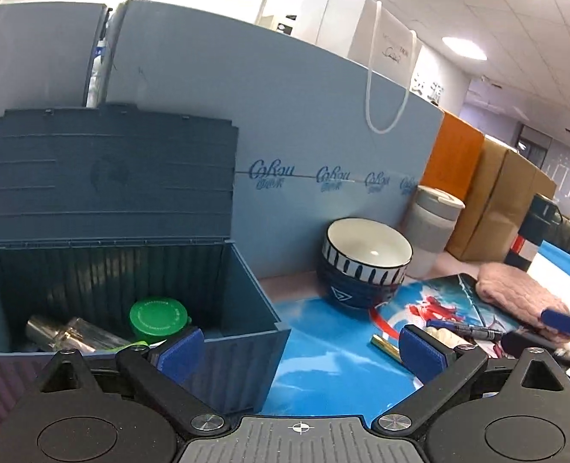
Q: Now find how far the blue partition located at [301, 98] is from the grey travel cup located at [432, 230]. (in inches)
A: 11.7
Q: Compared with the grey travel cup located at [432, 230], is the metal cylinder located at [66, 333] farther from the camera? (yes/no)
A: No
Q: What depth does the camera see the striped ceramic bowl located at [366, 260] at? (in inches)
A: 13.5
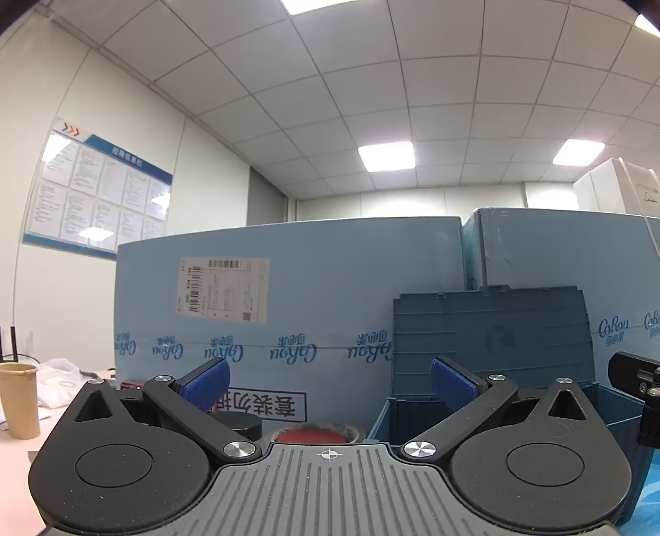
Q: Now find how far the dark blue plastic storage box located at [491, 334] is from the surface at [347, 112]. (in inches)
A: 104.4
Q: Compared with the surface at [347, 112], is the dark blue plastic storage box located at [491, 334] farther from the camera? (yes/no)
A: No
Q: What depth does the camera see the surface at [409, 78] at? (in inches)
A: 74.7
